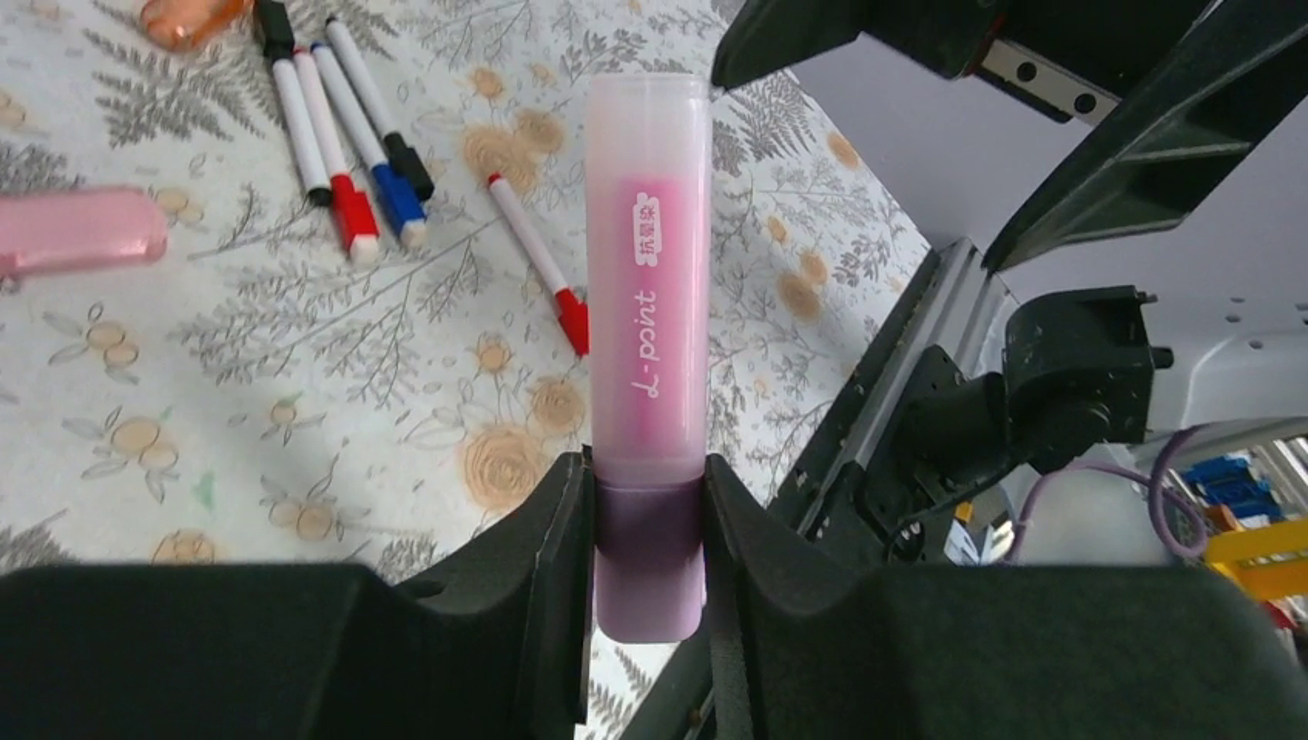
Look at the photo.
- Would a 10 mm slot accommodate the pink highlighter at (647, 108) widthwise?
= No.
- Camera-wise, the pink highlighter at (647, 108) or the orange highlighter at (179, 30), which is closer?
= pink highlighter
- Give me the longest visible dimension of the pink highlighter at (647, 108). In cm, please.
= 11.2
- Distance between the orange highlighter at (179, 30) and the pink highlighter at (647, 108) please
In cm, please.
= 26.7
